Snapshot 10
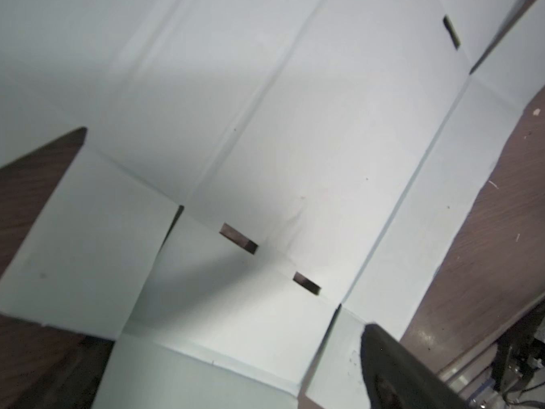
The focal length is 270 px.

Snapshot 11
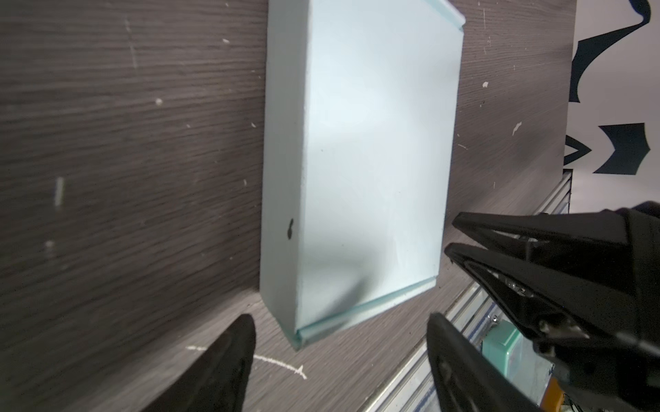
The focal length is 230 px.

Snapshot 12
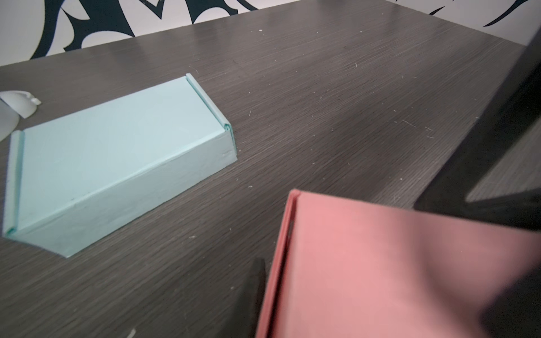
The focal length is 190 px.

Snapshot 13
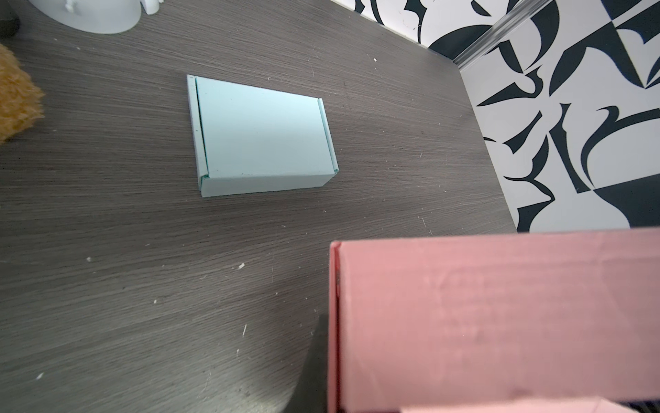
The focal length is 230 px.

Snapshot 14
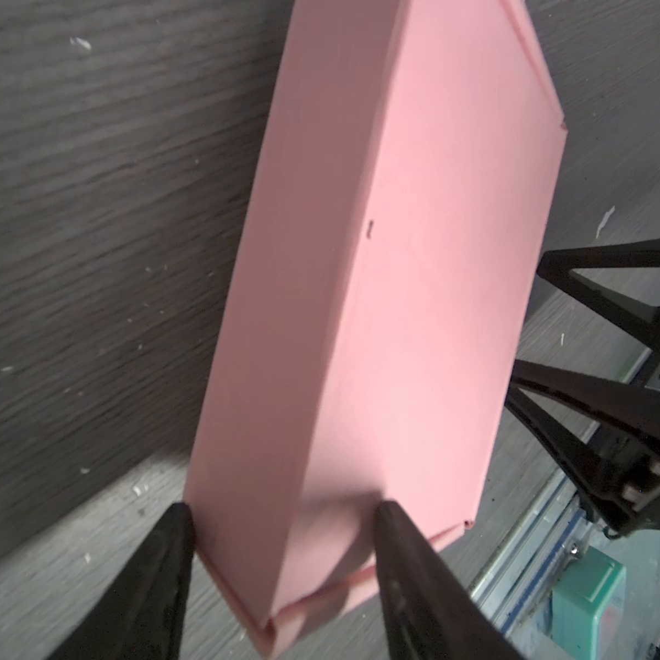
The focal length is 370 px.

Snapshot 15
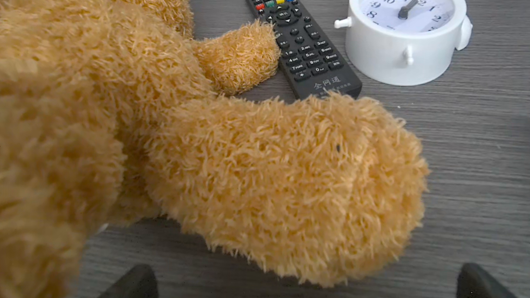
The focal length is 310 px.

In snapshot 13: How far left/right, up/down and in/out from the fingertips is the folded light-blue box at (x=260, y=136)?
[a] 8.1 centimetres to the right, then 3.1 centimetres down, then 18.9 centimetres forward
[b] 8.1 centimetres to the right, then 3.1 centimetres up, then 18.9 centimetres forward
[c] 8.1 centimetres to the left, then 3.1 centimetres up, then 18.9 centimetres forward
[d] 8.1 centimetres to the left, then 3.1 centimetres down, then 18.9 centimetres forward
c
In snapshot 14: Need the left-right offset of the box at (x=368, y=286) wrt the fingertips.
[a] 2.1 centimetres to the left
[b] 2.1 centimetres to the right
b
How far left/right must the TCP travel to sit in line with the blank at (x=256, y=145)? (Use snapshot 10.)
1.0 centimetres to the right
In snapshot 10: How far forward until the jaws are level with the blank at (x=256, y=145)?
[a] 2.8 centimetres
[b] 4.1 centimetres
b
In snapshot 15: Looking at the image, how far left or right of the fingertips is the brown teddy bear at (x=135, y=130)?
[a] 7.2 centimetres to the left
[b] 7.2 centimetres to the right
a
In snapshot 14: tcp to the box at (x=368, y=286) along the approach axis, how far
1.5 centimetres
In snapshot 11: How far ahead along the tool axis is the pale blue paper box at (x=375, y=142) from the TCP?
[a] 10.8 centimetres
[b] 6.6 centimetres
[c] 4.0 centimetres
c
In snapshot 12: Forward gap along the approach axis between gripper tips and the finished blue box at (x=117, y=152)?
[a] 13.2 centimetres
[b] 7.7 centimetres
b
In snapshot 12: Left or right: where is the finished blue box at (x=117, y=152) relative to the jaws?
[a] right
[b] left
b
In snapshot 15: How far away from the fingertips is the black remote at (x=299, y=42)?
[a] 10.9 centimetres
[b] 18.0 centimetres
b
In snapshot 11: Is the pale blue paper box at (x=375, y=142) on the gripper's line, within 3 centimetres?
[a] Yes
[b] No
b
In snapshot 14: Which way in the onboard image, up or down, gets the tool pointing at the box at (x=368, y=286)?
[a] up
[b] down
a
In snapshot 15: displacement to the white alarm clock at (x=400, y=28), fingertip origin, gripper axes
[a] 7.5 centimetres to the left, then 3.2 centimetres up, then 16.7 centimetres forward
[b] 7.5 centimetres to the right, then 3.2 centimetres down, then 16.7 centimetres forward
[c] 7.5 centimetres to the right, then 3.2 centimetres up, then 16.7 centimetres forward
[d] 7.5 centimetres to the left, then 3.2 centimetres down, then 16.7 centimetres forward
c
